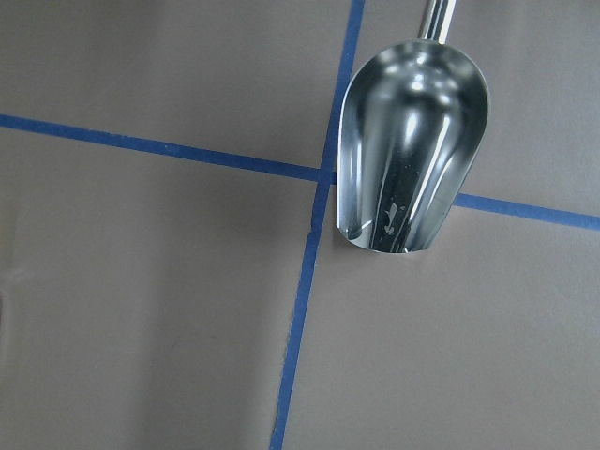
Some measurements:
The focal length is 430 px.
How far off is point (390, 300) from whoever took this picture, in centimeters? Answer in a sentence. The distance from the camera to point (390, 300) is 33.4 cm.
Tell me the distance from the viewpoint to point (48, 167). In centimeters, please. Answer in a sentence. Measured from the camera, point (48, 167) is 34.6 cm away.
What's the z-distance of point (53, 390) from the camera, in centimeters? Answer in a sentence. Seen from the camera, point (53, 390) lies at a depth of 34.8 cm.
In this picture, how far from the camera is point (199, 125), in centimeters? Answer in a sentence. The camera is separated from point (199, 125) by 34.0 cm.
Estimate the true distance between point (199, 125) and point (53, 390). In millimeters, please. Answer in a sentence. Measured point to point, point (199, 125) and point (53, 390) are 243 mm apart.
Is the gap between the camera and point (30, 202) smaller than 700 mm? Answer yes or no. Yes.
